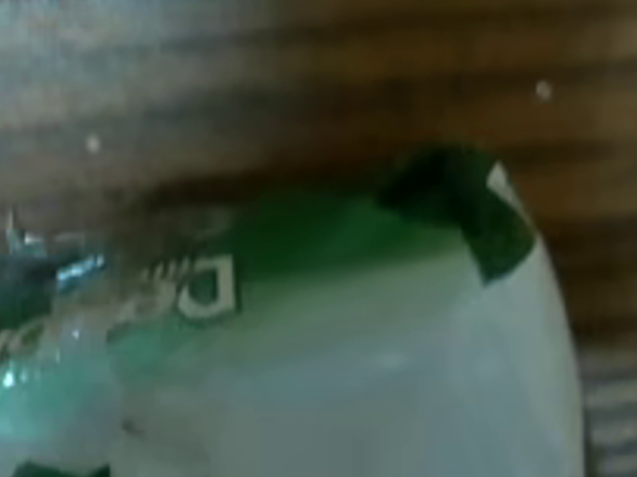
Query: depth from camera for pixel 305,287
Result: 6.8 cm
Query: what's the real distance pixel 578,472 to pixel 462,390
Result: 1.4 cm
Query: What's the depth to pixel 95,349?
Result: 6.9 cm
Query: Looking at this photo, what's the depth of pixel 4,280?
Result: 9.2 cm
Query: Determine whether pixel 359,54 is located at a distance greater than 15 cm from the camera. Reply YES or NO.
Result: NO
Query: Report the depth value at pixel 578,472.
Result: 7.6 cm
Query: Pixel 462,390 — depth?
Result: 6.8 cm
